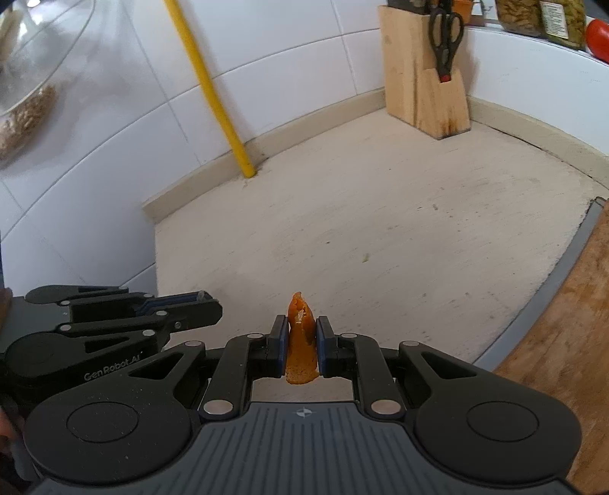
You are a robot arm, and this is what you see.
Operator: From the camera, how far is the countertop at column 381, row 213, in metres? Leave out the unit.
Robot: 0.307
Operator: Tell me how far into the scene the spot at pixel column 319, row 195 sits, measured from the camera. (Unit: metres) Leave out the unit.
Robot: 0.358
Operator: what depth is the spot at pixel column 257, row 324 at
(Unit: metres) Leave out the unit.
Robot: 0.258
Operator: I'm wondering how far the spot at pixel column 244, row 157 is from the countertop at column 381, row 213. (Unit: metres) Leave out the unit.
Robot: 0.235
Operator: Let me know the depth of the spot at pixel column 365, row 58. (Unit: metres) Leave out the unit.
Robot: 0.432
Operator: How far from the camera would you say the spot at pixel column 270, row 276 is, in metres? Leave out the unit.
Robot: 0.293
